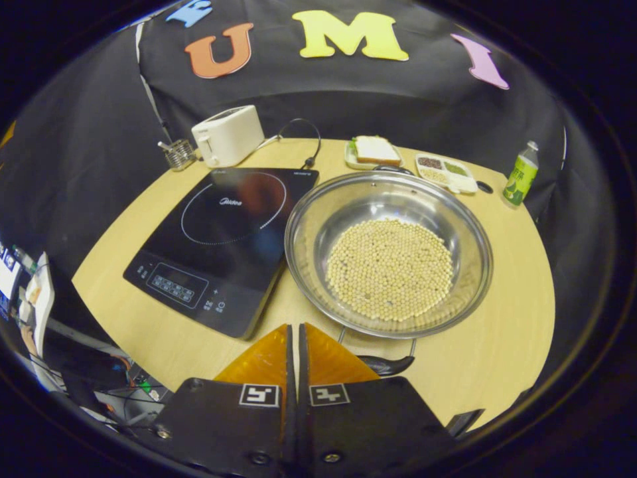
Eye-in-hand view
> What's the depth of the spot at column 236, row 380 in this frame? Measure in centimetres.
7
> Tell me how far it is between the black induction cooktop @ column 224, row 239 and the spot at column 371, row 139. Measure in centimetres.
48
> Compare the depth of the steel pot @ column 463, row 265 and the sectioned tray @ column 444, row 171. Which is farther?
sectioned tray
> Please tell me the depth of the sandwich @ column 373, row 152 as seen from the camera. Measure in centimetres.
47
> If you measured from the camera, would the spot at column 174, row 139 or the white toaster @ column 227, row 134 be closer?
white toaster @ column 227, row 134
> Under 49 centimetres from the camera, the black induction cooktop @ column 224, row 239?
Yes.
